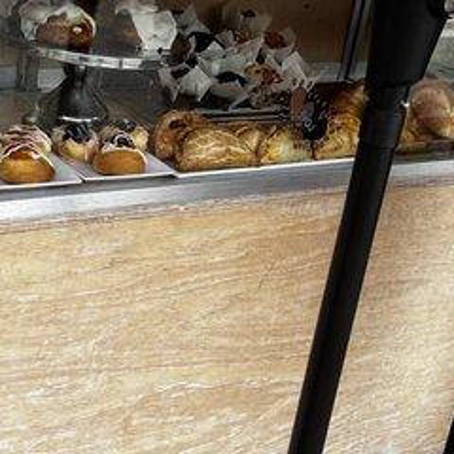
<question>distance from camera to the small white plate at pixel 265,167?</question>
<answer>about 2.11 metres</answer>
